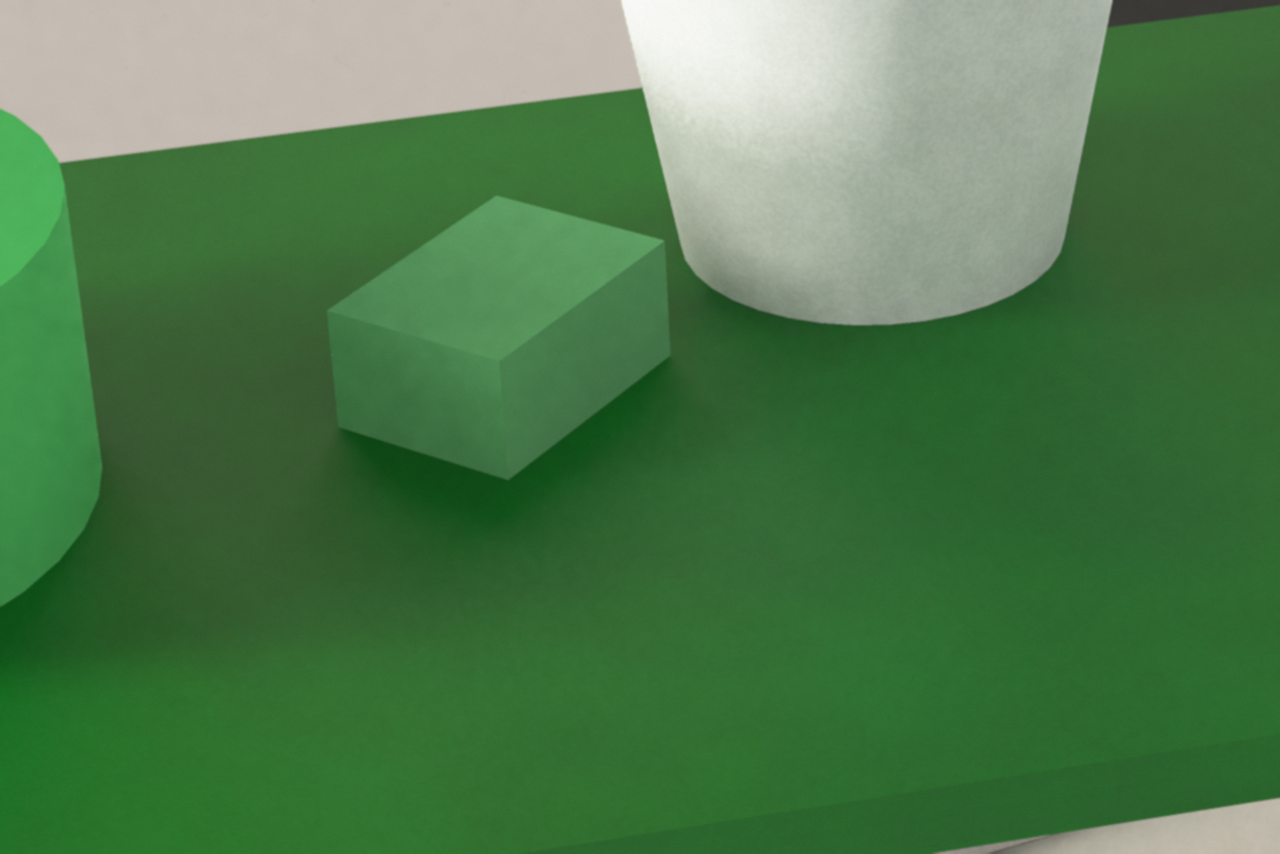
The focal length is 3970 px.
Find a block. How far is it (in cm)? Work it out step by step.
Pixel: (500, 335)
Edge pixels: (360, 433), (650, 237)
Apparent span = √((650 − 360)² + (433 − 237)²) = 350 px
True span ≈ 5.5 cm
Distance = focal length × true span ÷ apparent span = 3970 × 5.5 ÷ 350 = 62.4 cm
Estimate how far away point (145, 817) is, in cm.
52.8
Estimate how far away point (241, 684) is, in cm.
55.5
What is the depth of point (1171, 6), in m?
1.094
